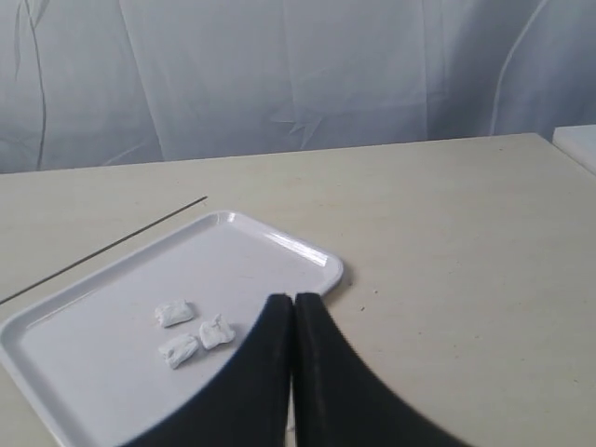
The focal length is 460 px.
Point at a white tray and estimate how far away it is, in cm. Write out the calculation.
Position in the image: (79, 353)
Edges: (30, 403), (299, 241)
Size in the image = √((299 − 30)² + (403 − 241)²) = 314 px
Real size ≈ 25.7 cm
Distance from the camera = focal length × real size ÷ size in the image = 460 × 25.7 ÷ 314 = 37.6 cm
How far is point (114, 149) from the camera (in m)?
0.833
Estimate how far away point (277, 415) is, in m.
0.067
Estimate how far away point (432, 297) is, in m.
0.395
